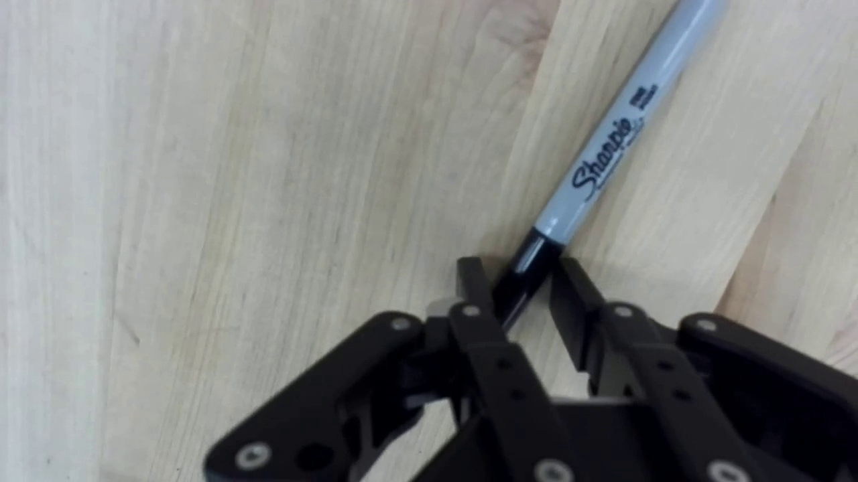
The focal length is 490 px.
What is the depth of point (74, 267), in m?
0.187
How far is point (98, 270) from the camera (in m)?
0.187
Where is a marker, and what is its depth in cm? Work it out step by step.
Location: (596, 157)
Edges: (584, 144), (617, 166)
Size in pixels = sqrt((617 - 584)^2 + (166 - 144)^2) = 40 px
True size ≈ 1.2 cm
Depth = focal length * true size / size in pixels = 490 * 1.2 / 40 = 14.7 cm
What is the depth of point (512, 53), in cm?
15.3
